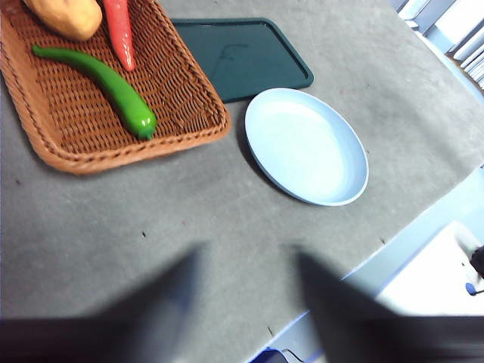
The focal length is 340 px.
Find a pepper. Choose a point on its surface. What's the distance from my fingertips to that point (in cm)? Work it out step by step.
Where the fingertips would meet: pixel (247, 251), depth ≈ 13.3 cm
Pepper: pixel (102, 80), depth ≈ 37.4 cm
Ahead = object depth - fingertip depth = 37.4 - 13.3 = 24.1 cm
Right of the fingertips ≈ -15.7 cm
Down from the fingertips ≈ -13.7 cm
Straight-line distance = √(ahead² + right² + down²) = √(24.1² + (-15.7)² + (-13.7)²) = 31.9 cm
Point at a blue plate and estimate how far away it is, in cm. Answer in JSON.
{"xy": [305, 147], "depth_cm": 50.2}
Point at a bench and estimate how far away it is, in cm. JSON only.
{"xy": [189, 219], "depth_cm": 36.8}
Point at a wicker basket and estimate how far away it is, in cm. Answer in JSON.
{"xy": [45, 128], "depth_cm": 29.6}
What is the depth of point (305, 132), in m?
0.520
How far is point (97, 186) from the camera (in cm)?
34.5
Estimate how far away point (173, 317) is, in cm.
8.8
